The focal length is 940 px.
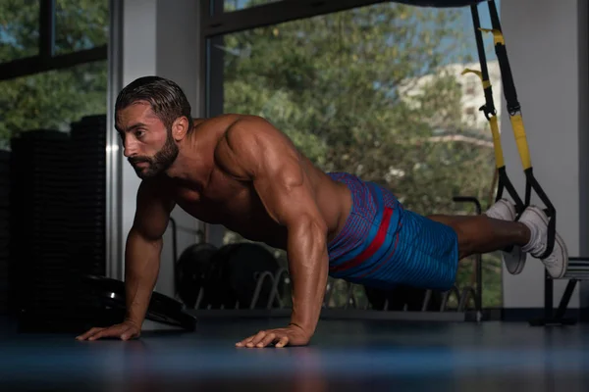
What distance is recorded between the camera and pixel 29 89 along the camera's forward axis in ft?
19.1

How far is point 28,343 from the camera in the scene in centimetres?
257

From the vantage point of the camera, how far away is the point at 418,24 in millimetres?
5676

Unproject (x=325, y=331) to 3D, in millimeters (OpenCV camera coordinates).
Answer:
(109, 478, 3316)

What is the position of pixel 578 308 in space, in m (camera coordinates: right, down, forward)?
(1.41, 0.56, 4.67)

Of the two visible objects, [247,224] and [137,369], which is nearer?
[137,369]

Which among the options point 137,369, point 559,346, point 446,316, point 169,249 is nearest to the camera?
point 137,369

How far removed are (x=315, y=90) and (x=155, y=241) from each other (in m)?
3.42

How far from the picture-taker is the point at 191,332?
10.4 ft

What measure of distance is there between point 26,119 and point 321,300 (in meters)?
4.02

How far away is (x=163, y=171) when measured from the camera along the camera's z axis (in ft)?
8.11

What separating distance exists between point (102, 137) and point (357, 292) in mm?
1833

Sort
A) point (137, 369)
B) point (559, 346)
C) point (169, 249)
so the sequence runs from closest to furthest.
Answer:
point (137, 369) < point (559, 346) < point (169, 249)

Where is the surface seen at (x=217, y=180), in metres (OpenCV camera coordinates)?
(-0.21, -0.04, 2.51)

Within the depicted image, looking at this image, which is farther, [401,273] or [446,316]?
[446,316]

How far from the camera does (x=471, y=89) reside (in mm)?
5449

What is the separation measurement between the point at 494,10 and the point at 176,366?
2511mm

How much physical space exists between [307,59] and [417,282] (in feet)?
10.7

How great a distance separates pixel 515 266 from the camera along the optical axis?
144 inches

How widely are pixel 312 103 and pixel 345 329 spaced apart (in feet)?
9.11

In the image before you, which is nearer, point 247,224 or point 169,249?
point 247,224

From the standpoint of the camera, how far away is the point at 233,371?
1735mm

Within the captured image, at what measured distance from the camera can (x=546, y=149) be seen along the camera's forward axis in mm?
4777
